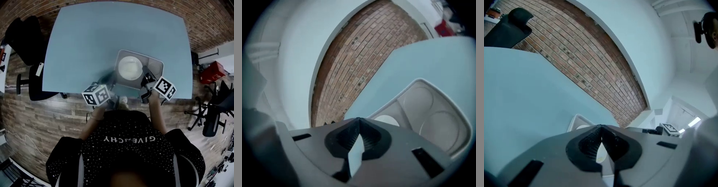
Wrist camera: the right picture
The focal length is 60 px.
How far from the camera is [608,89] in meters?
0.915

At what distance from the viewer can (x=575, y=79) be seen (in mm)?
727

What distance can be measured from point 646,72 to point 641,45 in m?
0.437

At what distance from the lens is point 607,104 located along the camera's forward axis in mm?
1013

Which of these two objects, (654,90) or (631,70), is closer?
(631,70)

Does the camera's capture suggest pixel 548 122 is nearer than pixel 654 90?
Yes

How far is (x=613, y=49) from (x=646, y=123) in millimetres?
2008

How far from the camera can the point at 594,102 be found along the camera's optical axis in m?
0.763

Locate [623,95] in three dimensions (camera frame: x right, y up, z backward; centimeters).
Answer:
(39.4, -3.3, -105.3)

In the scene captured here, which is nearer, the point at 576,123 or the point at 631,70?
the point at 576,123

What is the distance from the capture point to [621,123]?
54.26 inches

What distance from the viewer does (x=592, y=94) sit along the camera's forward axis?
87.3 centimetres

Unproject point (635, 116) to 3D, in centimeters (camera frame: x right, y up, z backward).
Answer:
(89.5, -61.4, -146.3)

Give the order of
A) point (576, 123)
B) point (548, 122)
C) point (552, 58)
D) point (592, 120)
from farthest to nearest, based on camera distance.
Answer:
point (552, 58) → point (592, 120) → point (576, 123) → point (548, 122)

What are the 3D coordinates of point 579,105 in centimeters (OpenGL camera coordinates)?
(-15.7, -8.7, -44.4)

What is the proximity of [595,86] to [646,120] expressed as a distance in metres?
1.598

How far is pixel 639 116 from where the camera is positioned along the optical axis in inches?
57.75

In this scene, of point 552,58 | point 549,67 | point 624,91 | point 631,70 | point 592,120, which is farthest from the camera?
point 624,91

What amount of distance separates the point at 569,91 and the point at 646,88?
117.7 cm

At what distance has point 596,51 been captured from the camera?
0.673 m

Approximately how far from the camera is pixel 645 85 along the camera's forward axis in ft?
3.108

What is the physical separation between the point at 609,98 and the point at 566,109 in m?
0.756

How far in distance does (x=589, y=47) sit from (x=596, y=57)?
15.5 centimetres
